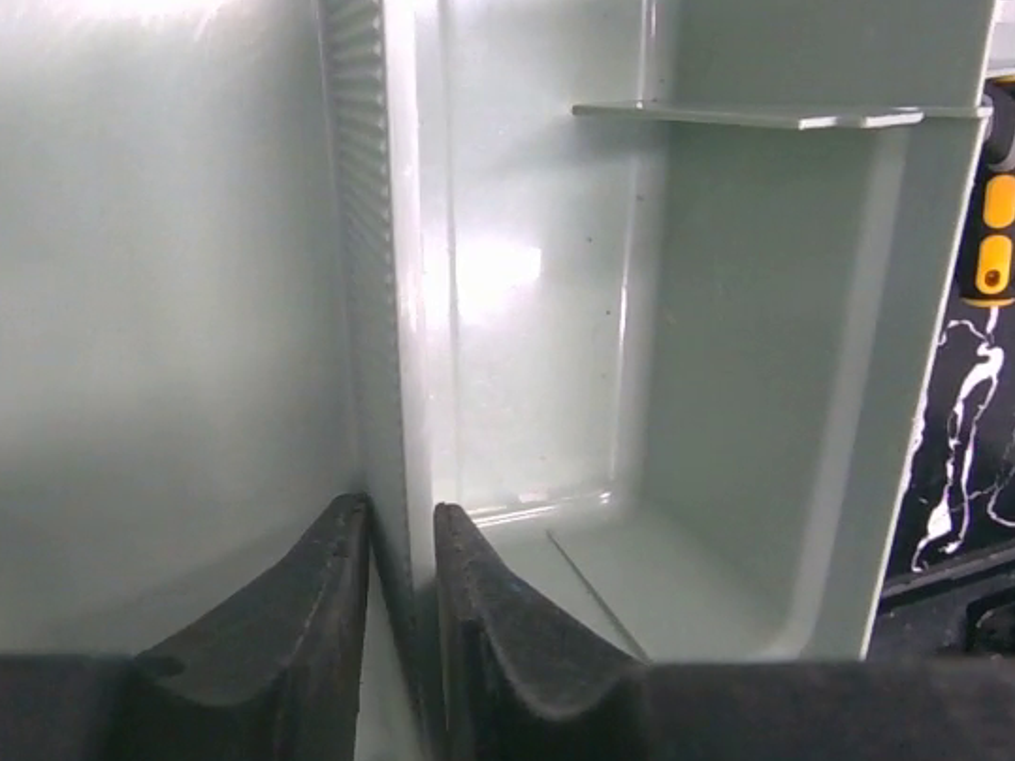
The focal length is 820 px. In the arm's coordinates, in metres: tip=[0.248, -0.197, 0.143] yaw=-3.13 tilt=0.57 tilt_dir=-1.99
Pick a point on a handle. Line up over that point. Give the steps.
Handle: pixel (997, 240)
Going straight down, the gripper lands at: (339, 414)
Error right in the picture ≈ 0.260 m
Error up in the picture ≈ 0.027 m
Picture right, in the arm's axes = (cos(yaw), sin(yaw)) = (cos(-3.13), sin(-3.13)) = (-1.000, -0.012)
Picture up, in the arm's axes = (-sin(yaw), cos(yaw)) = (0.012, -1.000)
Move = error right × picture right + error up × picture up = 0.260 × (-1.000, -0.012) + 0.027 × (0.012, -1.000) = (-0.260, -0.030) m
Goal = tip + move = (0.248, -0.197) + (-0.260, -0.030) = (-0.012, -0.227) m
Length of the move = √((-0.260)² + (-0.030)²) = 0.262 m
Lined up to begin with (within 0.02 m)? 0.262 ≥ 0.02, so no
